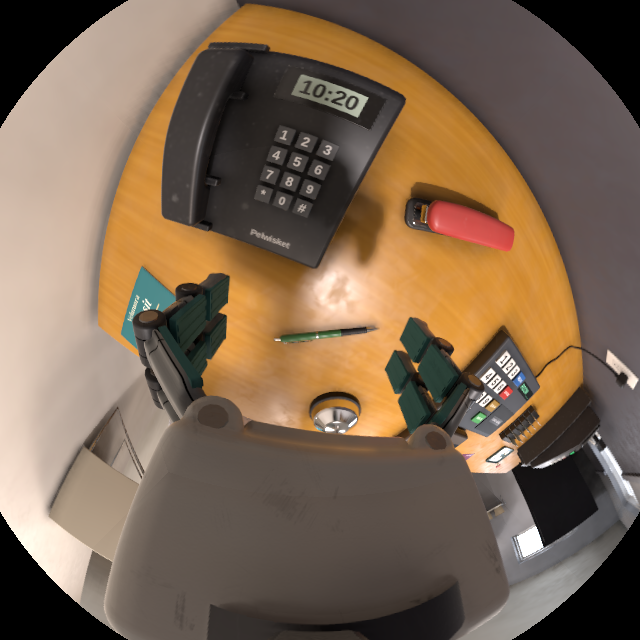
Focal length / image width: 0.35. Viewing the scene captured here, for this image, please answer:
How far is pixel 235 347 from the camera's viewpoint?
31.0cm

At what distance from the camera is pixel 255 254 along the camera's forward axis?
249 millimetres

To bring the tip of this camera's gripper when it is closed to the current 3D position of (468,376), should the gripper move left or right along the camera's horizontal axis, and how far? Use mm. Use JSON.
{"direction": "right", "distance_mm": 75}

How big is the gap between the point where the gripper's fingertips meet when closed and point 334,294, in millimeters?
132

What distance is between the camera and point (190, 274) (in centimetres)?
25.7

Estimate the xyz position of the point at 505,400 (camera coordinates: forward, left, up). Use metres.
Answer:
(0.355, -0.409, -0.178)

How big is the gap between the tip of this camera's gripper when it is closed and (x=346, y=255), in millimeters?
134

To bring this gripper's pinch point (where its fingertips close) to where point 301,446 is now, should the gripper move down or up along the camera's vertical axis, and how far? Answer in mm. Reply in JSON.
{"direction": "down", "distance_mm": 24}

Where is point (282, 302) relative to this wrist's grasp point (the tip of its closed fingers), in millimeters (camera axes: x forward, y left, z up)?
(129, 44, 27)

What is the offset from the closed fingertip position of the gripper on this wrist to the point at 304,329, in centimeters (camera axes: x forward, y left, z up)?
(14.8, 1.7, -0.8)

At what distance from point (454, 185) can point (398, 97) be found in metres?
0.138

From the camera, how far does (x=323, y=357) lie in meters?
0.318

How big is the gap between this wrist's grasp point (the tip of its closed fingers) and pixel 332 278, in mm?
129

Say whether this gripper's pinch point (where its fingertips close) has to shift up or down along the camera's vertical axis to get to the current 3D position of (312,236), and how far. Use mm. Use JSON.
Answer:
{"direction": "up", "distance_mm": 88}

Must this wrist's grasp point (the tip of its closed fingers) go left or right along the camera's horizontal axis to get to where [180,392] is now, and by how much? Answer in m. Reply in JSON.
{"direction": "left", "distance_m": 0.037}

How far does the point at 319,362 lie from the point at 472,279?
0.253 meters

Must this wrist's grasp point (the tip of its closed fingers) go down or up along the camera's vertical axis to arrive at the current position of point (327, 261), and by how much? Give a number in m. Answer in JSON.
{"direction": "up", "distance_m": 0.073}

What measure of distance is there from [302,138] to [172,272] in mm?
232

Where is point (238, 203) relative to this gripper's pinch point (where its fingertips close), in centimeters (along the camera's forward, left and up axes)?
(4.5, 7.8, 12.1)

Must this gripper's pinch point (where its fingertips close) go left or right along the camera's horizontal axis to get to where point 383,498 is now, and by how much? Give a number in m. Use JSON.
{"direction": "right", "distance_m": 0.016}
